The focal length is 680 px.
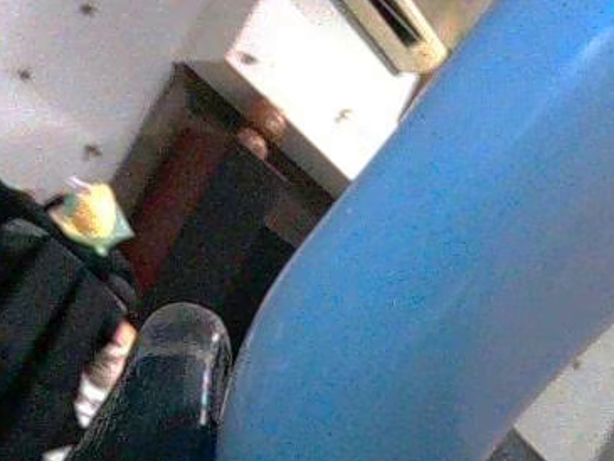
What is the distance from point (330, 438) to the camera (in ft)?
0.187

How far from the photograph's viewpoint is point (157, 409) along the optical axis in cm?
6.4

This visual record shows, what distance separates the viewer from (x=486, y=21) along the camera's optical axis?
0.071 metres

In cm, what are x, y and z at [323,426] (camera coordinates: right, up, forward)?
(0.1, -1.7, 5.7)

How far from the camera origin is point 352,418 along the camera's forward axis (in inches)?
2.23

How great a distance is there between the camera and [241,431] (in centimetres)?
6.0

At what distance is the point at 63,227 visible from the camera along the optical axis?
0.673 meters

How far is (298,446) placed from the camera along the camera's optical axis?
0.189 ft

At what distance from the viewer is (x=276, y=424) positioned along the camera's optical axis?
0.058 meters

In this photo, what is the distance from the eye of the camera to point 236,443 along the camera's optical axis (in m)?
0.060
